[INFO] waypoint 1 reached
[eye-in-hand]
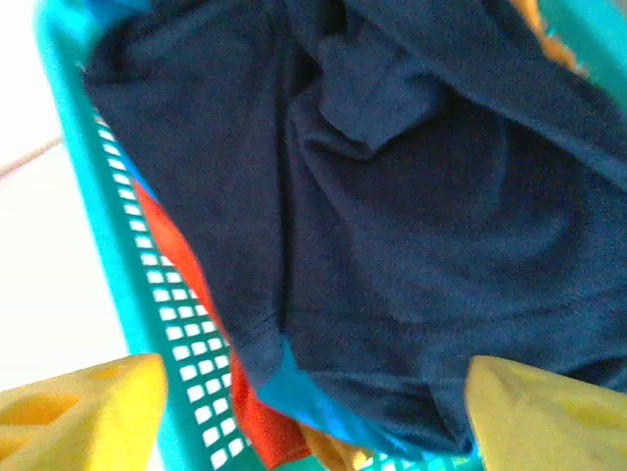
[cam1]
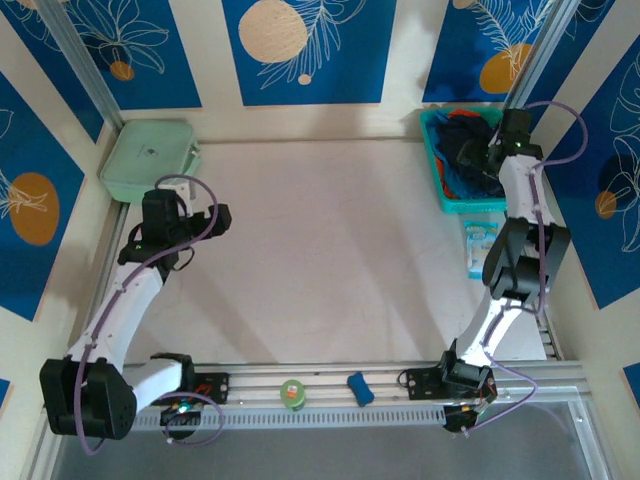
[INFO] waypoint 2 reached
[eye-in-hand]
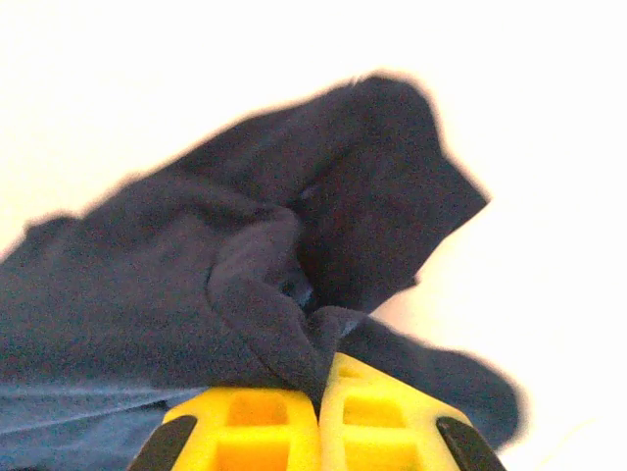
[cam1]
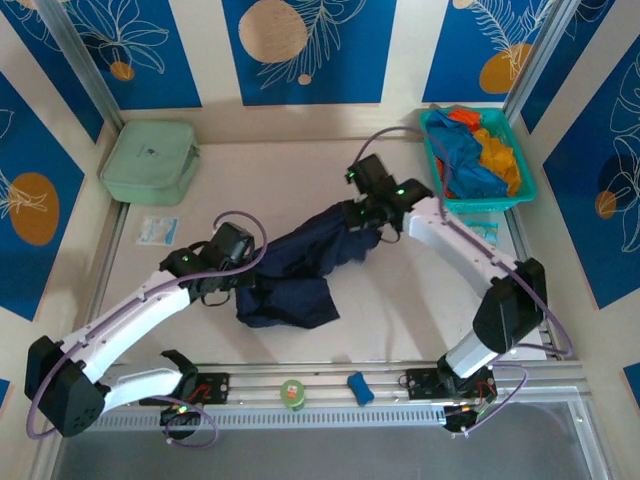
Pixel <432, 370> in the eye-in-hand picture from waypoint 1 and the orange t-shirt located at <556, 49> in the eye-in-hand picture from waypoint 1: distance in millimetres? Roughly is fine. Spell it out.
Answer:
One hundred sixty-six millimetres.
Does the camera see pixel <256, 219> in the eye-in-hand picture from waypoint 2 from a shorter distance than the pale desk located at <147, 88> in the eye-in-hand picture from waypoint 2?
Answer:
Yes.
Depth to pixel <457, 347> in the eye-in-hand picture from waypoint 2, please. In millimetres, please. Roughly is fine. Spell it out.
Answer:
Two hundred fifty-seven millimetres.
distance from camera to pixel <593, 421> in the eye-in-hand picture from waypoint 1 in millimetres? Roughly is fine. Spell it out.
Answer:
Seventy millimetres.
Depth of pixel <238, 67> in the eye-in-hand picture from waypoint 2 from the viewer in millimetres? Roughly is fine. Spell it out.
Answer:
Two hundred ninety-three millimetres.
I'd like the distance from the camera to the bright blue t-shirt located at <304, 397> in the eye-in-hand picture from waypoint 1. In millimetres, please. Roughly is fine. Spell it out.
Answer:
One hundred eighty-one millimetres.
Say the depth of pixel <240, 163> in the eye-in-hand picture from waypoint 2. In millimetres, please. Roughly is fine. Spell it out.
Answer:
Two hundred fifty-eight millimetres.
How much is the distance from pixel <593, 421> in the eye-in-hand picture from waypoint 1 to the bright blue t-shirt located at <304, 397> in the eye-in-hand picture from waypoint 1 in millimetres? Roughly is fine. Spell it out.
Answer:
One hundred thirty-one millimetres.
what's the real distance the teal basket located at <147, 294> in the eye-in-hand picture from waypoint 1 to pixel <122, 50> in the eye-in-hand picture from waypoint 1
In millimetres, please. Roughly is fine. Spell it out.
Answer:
One hundred twenty-eight millimetres.
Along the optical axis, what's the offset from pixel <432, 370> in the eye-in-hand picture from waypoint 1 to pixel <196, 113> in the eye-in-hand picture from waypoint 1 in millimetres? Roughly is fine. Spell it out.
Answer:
Fifty-one millimetres.
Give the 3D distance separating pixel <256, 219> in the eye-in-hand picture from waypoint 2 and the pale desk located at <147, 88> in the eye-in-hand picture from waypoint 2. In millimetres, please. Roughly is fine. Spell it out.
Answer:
One hundred sixty millimetres.
